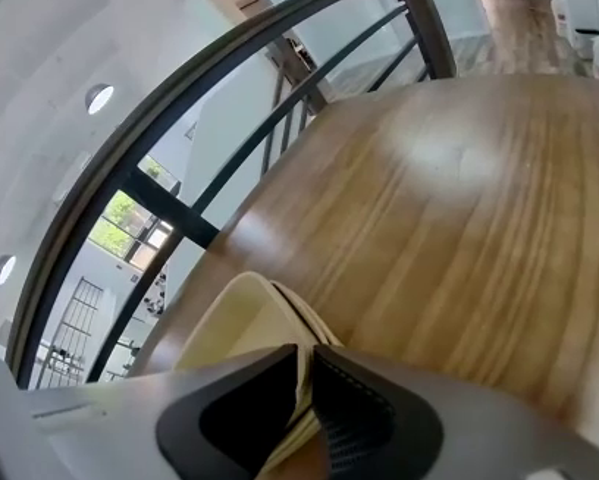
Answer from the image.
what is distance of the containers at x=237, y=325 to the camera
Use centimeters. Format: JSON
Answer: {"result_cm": 17.6}
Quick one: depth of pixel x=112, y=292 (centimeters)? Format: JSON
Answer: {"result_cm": 453.4}
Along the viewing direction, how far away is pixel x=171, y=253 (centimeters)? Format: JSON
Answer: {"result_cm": 47.4}
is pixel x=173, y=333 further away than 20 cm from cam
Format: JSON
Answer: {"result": true}
